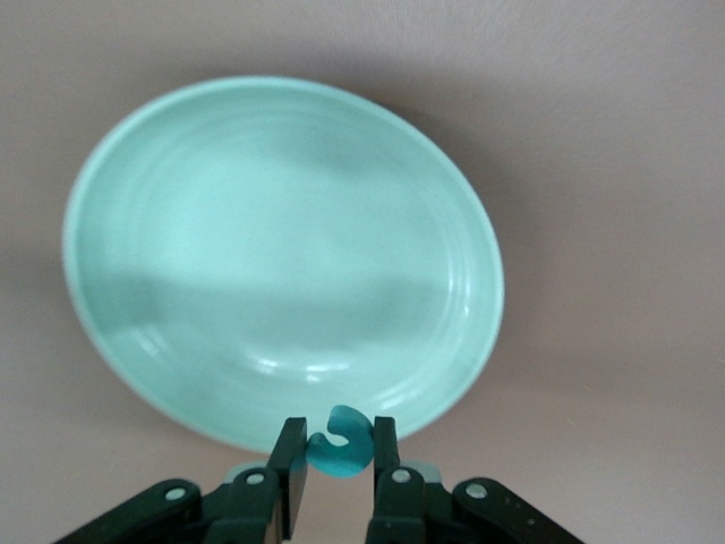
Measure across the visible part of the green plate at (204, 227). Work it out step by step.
Real span ≈ 19.1 cm
Edge pixels: (68, 286), (495, 237)
Span in the image = √((495 - 68)² + (286 - 237)²) = 430 px
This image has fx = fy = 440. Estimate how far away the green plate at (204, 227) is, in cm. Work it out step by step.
Distance = focal length · real span / span in the image = 440 · 19.1 / 430 = 19.5 cm
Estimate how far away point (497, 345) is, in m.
0.242
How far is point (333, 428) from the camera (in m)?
0.152
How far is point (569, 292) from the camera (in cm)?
22.6
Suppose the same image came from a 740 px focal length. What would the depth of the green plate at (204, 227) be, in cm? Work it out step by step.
Distance = focal length · real span / span in the image = 740 · 19.1 / 430 = 32.9 cm
